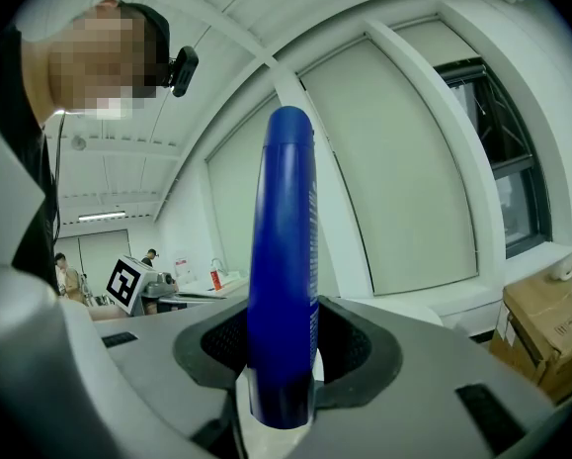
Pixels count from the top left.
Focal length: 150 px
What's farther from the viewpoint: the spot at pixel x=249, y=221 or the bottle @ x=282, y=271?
The spot at pixel x=249, y=221
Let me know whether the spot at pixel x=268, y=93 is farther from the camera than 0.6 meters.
Yes
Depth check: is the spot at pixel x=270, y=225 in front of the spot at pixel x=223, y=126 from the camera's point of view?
Yes
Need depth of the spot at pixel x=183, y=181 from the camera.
Approx. 2.43 meters
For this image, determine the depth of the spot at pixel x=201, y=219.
Approx. 2.08 meters
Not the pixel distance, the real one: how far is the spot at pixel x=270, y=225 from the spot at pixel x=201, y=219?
Approx. 2.39 meters
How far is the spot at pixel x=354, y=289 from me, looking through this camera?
Approx. 0.97 meters
